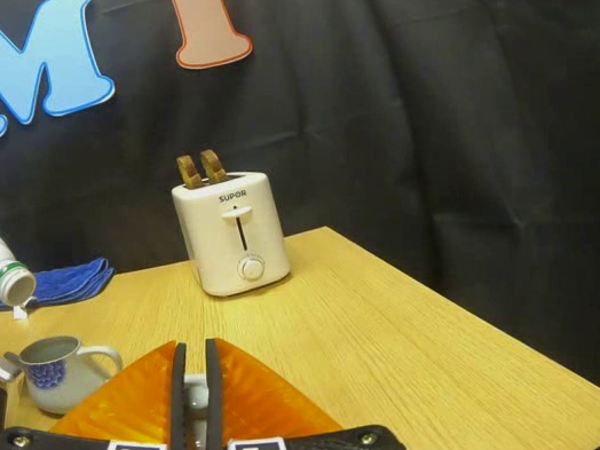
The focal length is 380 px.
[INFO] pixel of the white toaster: (234, 235)
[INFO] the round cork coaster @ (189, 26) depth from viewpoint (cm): not found
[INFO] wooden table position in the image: (457, 385)
